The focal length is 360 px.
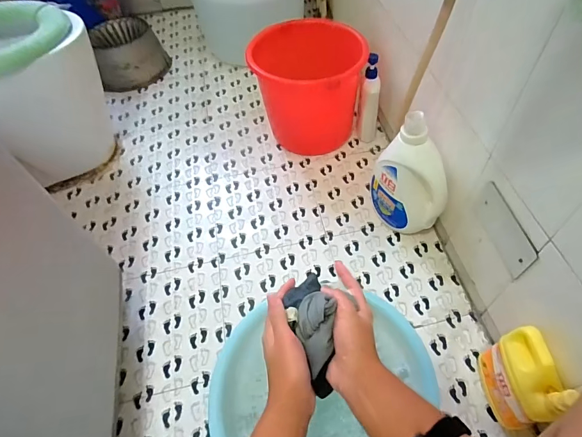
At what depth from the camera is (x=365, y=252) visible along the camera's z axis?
972mm

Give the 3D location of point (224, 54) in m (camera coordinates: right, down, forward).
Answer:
(-0.277, -0.696, 1.574)

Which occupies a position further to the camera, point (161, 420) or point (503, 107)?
point (161, 420)

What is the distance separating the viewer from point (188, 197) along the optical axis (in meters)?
1.145

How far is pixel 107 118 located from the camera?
50.32 inches

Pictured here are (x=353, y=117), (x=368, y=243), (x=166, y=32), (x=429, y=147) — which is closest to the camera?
(x=429, y=147)

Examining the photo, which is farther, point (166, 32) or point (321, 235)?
point (166, 32)

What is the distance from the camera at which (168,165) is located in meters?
1.230

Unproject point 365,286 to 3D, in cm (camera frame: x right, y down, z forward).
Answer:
(19.3, 17.4, 92.4)

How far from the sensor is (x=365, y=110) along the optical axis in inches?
44.83

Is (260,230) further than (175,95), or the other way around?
(175,95)

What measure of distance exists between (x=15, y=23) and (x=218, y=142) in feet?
2.076

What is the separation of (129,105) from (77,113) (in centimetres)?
35.8

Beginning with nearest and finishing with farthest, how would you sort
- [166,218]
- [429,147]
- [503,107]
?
[503,107]
[429,147]
[166,218]

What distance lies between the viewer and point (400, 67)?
981 mm

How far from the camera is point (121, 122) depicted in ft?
4.524

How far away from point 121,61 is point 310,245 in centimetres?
104.2

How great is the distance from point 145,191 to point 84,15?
0.909 m

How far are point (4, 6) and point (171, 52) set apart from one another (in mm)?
622

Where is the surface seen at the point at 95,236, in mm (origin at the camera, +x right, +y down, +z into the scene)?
(-546, 50, 1084)

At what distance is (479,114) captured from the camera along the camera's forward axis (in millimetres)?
673

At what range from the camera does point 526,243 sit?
618 millimetres

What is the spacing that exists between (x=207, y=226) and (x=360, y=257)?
44.8 centimetres
